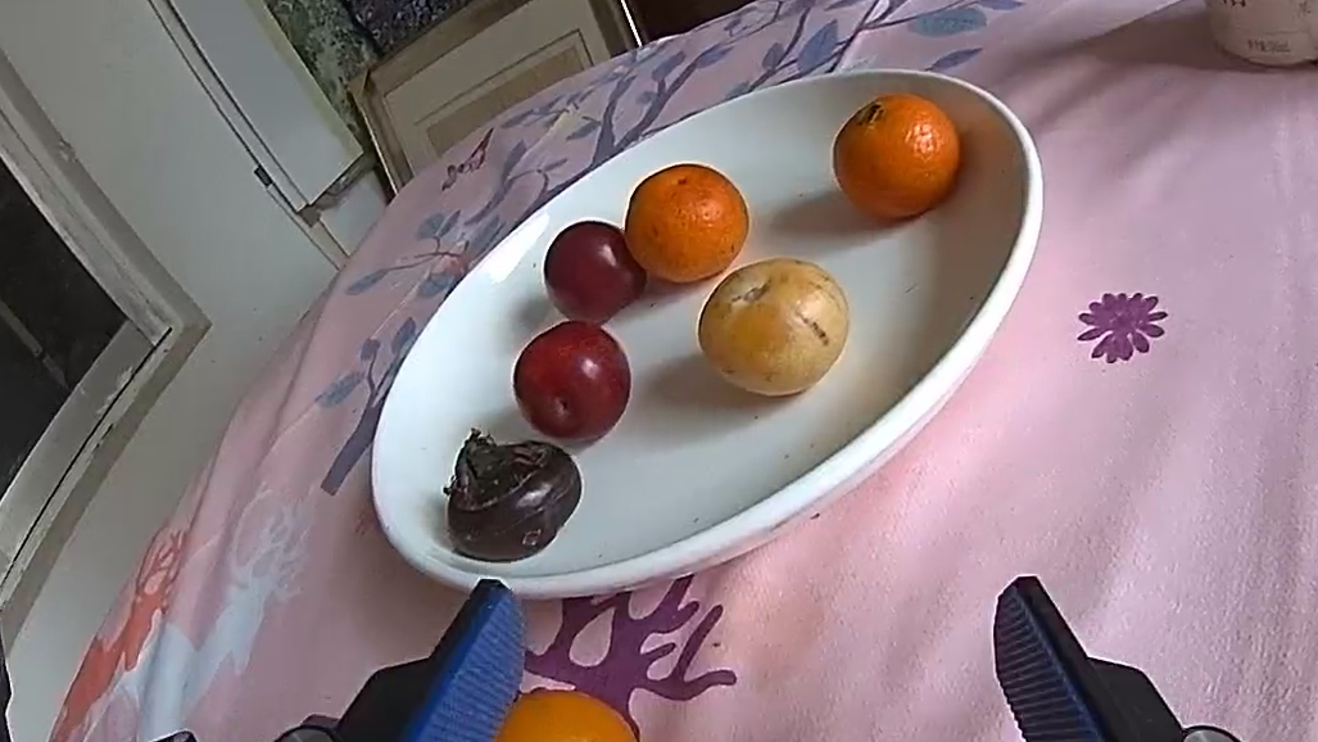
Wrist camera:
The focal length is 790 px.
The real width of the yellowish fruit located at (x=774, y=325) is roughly 4.1 cm.
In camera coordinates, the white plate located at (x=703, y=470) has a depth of 23.0 cm.
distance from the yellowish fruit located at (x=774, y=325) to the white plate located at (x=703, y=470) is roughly 4.9 cm
